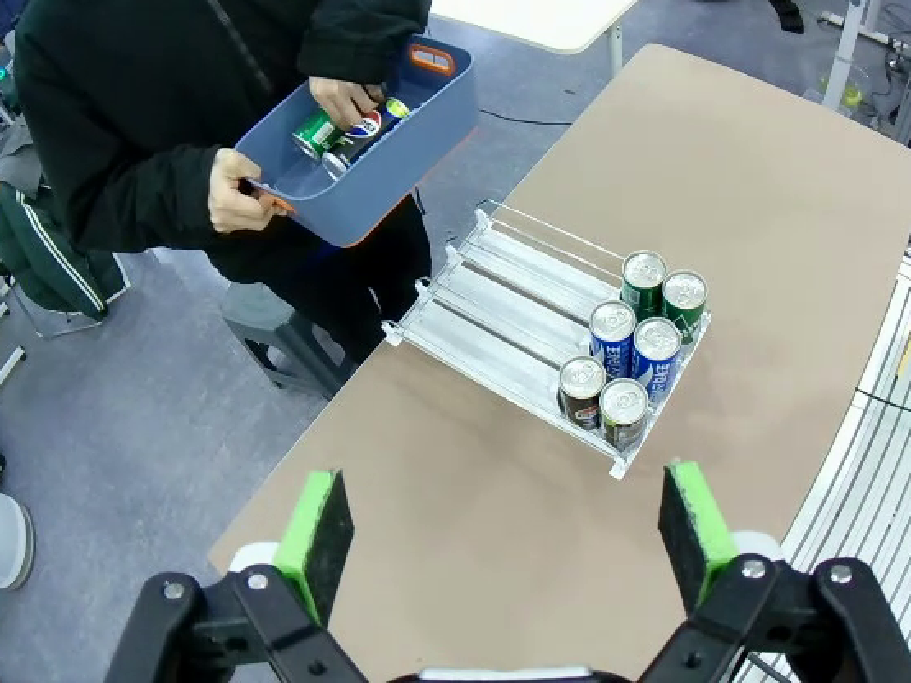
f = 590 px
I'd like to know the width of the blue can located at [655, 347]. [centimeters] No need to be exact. Roughly 5 centimeters
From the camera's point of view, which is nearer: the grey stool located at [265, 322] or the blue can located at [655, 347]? The blue can
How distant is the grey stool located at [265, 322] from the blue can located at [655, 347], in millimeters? Roughly 1166 millimeters
